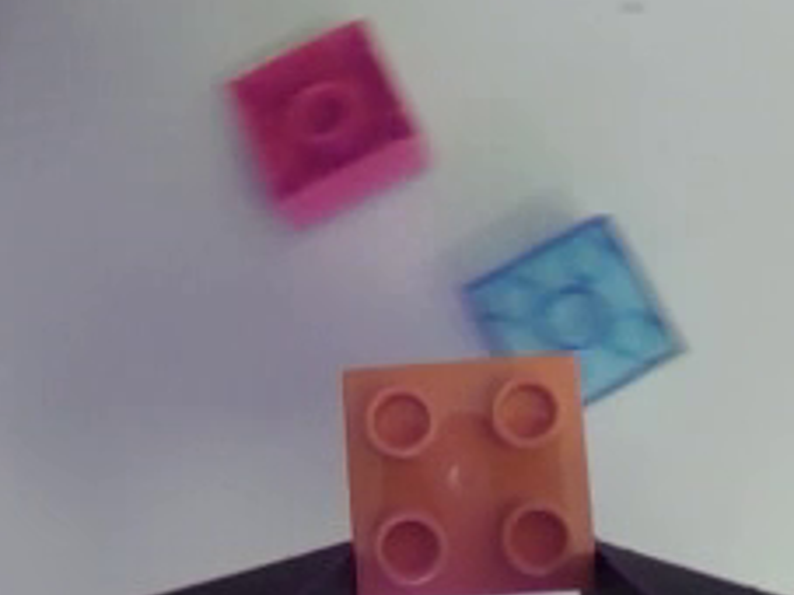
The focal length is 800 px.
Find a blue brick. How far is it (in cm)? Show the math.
Location: (568, 302)
Endpoints: (533, 252), (610, 389)
Apparent size = sqrt((610 - 533)^2 + (389 - 252)^2) = 157 px
True size: about 3.0 cm
Distance from the camera = focal length * true size / apparent size = 800 * 3.0 / 157 = 15.3 cm
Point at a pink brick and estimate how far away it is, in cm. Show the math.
Location: (334, 134)
Endpoints: (258, 159), (395, 90)
Apparent size = sqrt((395 - 258)^2 + (159 - 90)^2) = 153 px
True size: about 3.1 cm
Distance from the camera = focal length * true size / apparent size = 800 * 3.1 / 153 = 16.2 cm
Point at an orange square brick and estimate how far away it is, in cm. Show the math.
Location: (466, 432)
Endpoints: (352, 487), (586, 470)
Apparent size = sqrt((586 - 352)^2 + (487 - 470)^2) = 235 px
True size: about 3.1 cm
Distance from the camera = focal length * true size / apparent size = 800 * 3.1 / 235 = 10.6 cm
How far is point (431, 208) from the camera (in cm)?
17.0
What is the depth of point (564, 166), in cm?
17.1
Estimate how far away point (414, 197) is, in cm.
17.1
